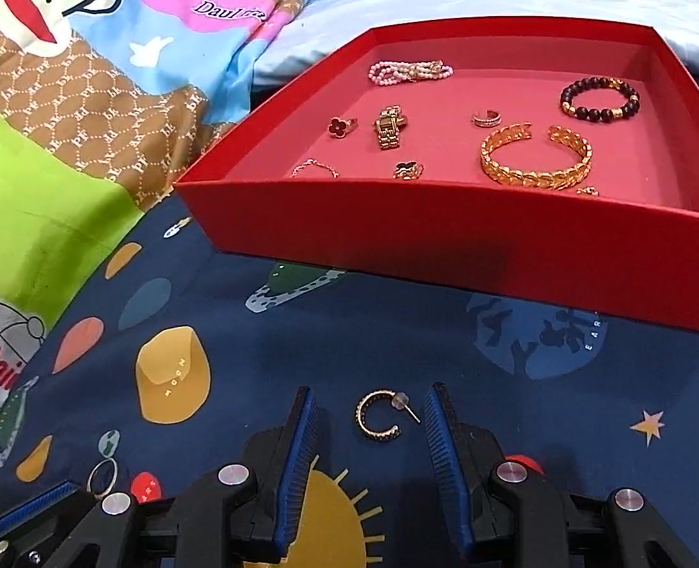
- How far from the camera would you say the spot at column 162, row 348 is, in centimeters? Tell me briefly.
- About 17.1 centimeters from the camera.
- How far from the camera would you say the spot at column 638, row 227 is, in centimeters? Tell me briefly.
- About 8.6 centimeters from the camera.
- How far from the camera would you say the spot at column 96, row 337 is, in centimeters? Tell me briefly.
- About 21.0 centimeters from the camera.
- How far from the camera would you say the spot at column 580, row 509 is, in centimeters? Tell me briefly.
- About 6.5 centimeters from the camera.
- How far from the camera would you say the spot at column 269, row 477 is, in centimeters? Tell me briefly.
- About 7.9 centimeters from the camera.
